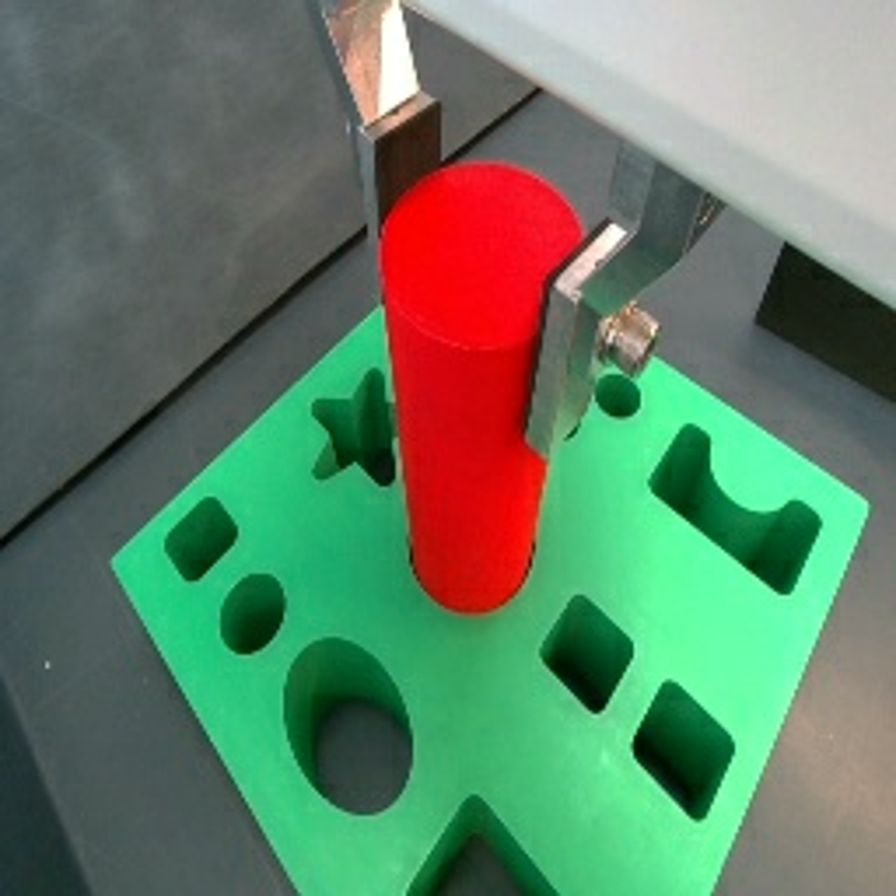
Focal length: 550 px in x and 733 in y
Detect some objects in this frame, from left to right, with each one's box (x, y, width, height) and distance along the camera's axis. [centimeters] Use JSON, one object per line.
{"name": "green shape sorter board", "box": [112, 312, 756, 584], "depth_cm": 19.1}
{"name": "black block", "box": [756, 245, 140, 154], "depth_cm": 31.8}

